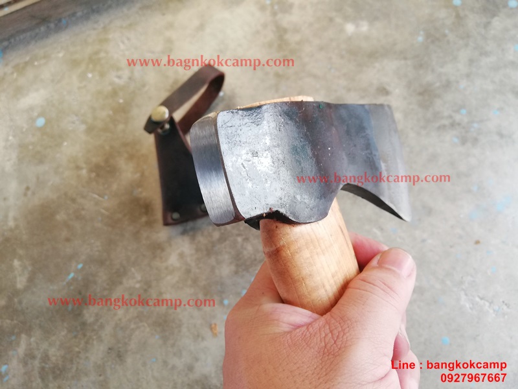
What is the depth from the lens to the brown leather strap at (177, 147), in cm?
36.8
